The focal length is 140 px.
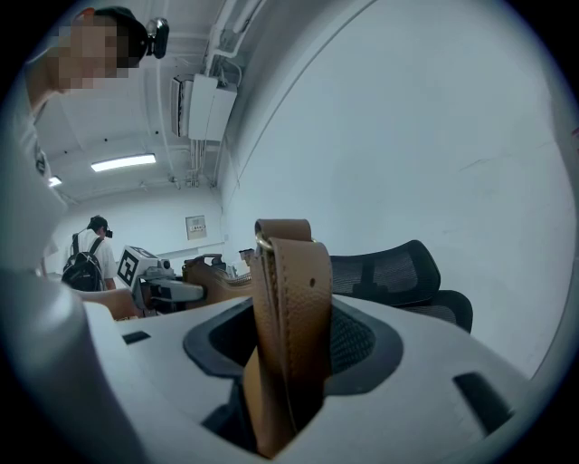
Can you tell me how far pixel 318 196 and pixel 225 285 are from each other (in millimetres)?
615

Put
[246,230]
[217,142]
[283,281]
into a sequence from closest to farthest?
[283,281] → [246,230] → [217,142]

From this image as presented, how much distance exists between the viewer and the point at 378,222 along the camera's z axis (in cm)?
46.5

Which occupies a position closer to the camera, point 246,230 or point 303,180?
point 303,180

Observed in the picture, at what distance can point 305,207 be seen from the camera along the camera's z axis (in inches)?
31.03

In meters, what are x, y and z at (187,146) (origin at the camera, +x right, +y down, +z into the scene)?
(-1.800, -1.444, 1.838)

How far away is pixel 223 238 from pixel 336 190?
10.383 ft

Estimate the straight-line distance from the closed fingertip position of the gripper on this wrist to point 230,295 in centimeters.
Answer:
12.2

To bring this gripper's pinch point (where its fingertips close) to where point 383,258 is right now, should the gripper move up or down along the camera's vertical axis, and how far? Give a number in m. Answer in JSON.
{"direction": "down", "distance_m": 0.031}

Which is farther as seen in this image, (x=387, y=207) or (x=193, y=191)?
(x=193, y=191)

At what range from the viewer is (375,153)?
425 mm

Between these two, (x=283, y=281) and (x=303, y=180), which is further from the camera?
(x=303, y=180)

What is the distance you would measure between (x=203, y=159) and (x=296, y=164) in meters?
2.473

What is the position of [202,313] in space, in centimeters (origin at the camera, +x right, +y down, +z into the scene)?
(-5.0, 4.9, 6.3)

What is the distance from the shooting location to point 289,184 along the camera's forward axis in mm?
882

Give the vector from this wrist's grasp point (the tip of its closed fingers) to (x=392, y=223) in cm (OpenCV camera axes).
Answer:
(37.5, -7.1, 31.7)

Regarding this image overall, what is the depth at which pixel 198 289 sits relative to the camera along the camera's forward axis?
176 millimetres

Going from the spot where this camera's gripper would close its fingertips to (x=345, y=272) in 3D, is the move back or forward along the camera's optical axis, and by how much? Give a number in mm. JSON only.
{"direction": "forward", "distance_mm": 277}

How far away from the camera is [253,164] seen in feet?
4.324

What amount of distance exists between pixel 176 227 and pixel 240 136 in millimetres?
2525

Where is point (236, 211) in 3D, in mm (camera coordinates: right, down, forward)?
(-840, -265, 2039)

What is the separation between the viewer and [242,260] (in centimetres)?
148.0

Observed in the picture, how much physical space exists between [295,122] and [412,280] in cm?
96.4

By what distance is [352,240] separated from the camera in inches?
22.43

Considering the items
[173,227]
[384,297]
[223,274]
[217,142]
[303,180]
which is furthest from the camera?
[173,227]

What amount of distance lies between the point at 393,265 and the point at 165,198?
4031 mm

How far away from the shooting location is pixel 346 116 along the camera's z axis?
18.64 inches
